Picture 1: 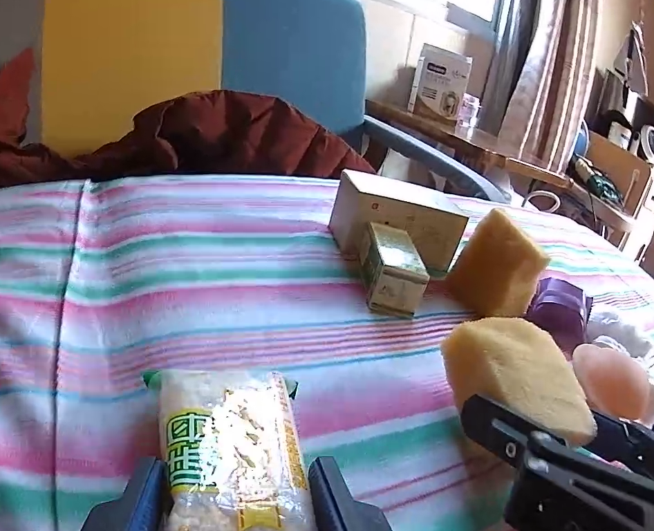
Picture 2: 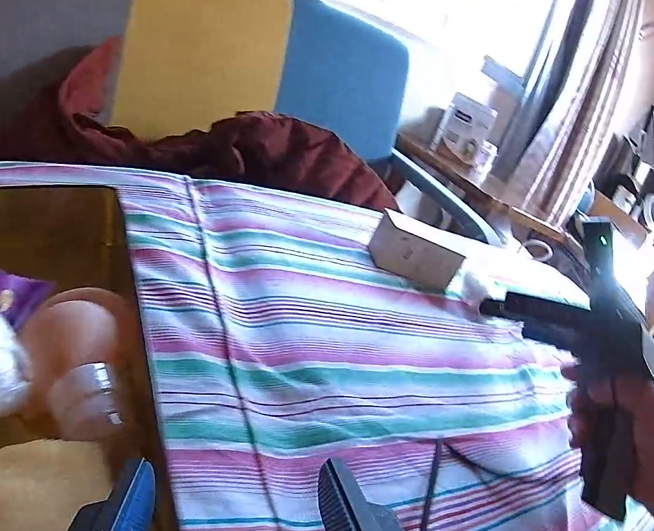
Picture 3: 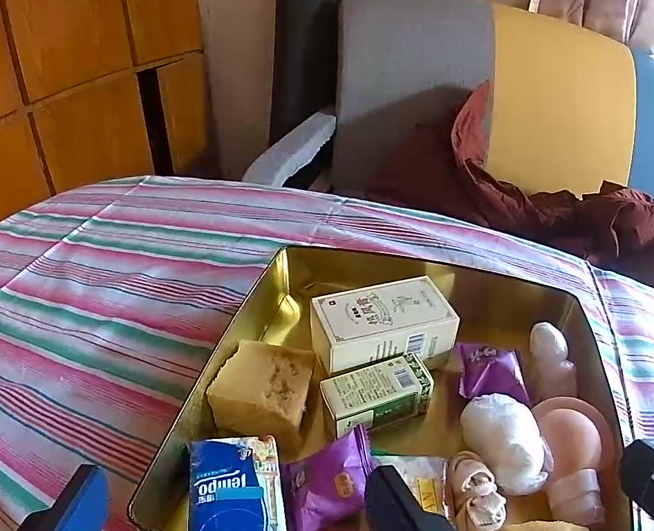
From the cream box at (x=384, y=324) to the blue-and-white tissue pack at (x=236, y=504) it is 15.6 centimetres.
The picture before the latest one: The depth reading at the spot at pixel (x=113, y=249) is 27.6 centimetres.
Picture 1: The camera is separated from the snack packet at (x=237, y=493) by 9.3 centimetres.
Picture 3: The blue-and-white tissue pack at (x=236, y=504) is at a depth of 19.9 centimetres.
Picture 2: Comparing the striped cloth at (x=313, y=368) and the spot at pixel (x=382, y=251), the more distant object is the spot at pixel (x=382, y=251).
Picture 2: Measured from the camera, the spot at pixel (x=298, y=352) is 28.1 centimetres away.
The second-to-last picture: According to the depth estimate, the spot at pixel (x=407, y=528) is 18.9 centimetres from the camera.
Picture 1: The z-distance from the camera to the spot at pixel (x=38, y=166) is 49.0 centimetres.
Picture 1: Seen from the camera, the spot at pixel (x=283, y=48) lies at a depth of 88.9 centimetres.
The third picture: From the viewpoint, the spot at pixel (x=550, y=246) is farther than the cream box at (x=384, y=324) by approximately 41.5 centimetres.
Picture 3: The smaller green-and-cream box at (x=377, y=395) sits 26.8 centimetres from the camera.
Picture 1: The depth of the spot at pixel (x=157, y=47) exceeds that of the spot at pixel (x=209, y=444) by 65.2 centimetres.
